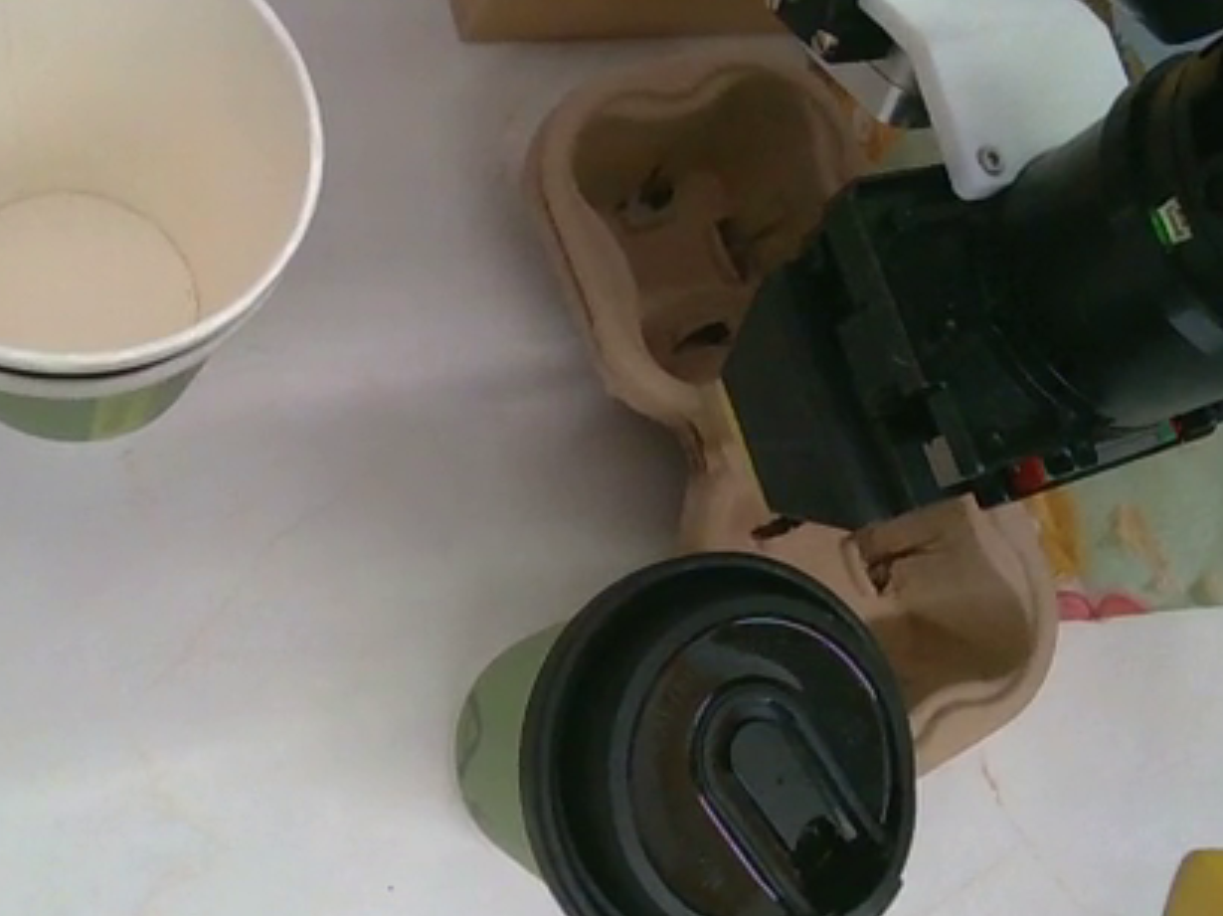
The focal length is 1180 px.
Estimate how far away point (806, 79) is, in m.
0.348
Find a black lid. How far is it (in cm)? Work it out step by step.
Position in the image: (717, 747)
Edges: (523, 774), (914, 774)
Apparent span = 914 - 523 = 391 px
True span ~ 8.1 cm
Distance = focal length * true span / apparent span = 1180 * 8.1 / 391 = 24.4 cm
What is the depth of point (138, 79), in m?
0.248
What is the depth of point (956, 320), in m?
0.221
